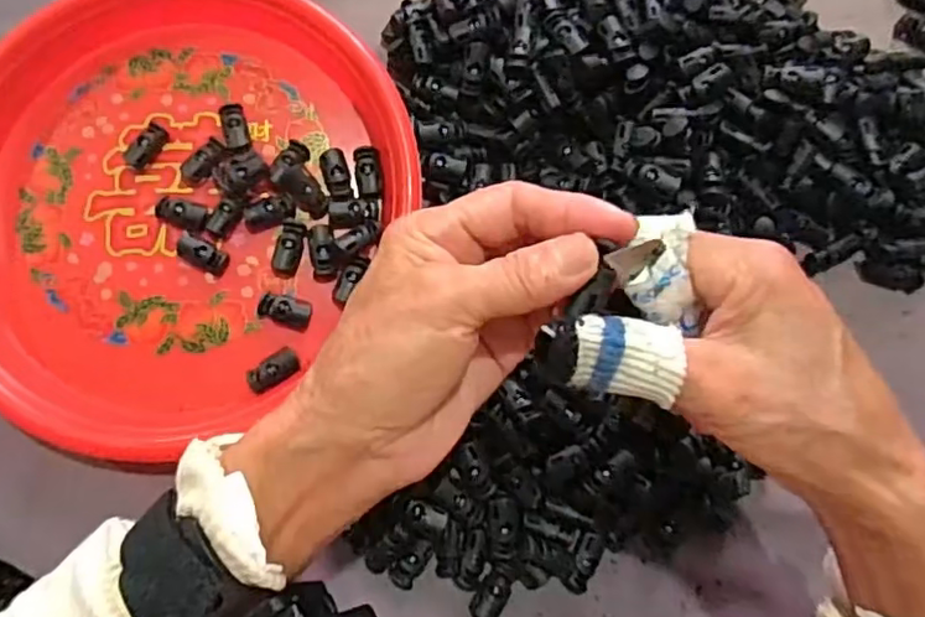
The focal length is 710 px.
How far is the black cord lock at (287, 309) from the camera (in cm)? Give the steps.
Opposite edges: (259, 301), (310, 320)
Physical span ≈ 2.9 cm
Apparent span = √((310 − 259)² + (320 − 301)²) = 54 px
Distance from the camera = focal length × physical span / apparent span = 710 × 2.9 / 54 = 38.1 cm
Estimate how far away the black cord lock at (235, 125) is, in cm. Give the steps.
Opposite edges: (228, 103), (239, 152)
Physical span ≈ 2.8 cm
Apparent span = √((239 − 228)² + (152 − 103)²) = 50 px
Distance from the camera = focal length × physical span / apparent span = 710 × 2.8 / 50 = 39.8 cm
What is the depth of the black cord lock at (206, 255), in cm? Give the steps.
Opposite edges: (177, 241), (227, 267)
Physical span ≈ 3.0 cm
Apparent span = √((227 − 177)² + (267 − 241)²) = 56 px
Distance from the camera = focal length × physical span / apparent span = 710 × 3.0 / 56 = 38.0 cm
